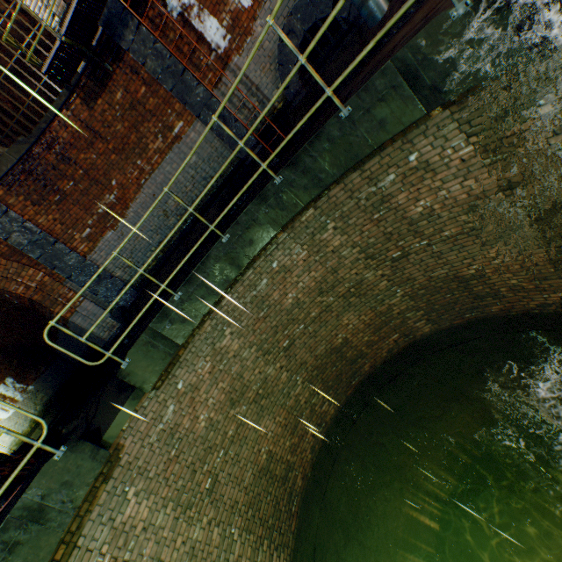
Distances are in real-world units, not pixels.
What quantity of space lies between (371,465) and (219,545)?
4.48m

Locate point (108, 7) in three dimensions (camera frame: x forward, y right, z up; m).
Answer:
(6.09, -3.74, 5.93)

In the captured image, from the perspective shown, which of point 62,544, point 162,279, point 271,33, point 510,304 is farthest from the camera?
point 162,279

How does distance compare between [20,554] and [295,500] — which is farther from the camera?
[295,500]

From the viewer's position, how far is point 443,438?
842cm

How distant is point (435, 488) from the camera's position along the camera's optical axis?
8.66 meters

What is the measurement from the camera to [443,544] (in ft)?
27.0

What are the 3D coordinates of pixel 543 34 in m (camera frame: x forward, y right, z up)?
(2.23, 2.09, 1.95)

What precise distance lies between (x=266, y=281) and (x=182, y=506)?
14.2 ft

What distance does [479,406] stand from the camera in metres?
7.92

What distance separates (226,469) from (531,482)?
28.8 feet

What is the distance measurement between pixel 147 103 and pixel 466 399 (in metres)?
11.6

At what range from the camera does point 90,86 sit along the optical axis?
22.7 feet

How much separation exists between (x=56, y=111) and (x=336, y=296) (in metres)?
8.16

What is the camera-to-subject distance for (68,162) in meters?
7.32

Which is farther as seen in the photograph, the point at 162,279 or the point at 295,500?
the point at 162,279

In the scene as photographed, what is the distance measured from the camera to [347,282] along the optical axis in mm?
6016

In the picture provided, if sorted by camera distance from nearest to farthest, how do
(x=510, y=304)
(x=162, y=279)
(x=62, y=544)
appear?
1. (x=62, y=544)
2. (x=510, y=304)
3. (x=162, y=279)

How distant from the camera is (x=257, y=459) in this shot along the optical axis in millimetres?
6102

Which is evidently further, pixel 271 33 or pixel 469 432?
pixel 469 432

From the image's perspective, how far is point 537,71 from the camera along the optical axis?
8.36 feet

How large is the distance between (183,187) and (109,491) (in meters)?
6.96

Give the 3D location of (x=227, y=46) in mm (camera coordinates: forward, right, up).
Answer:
(6371, -1205, 5326)
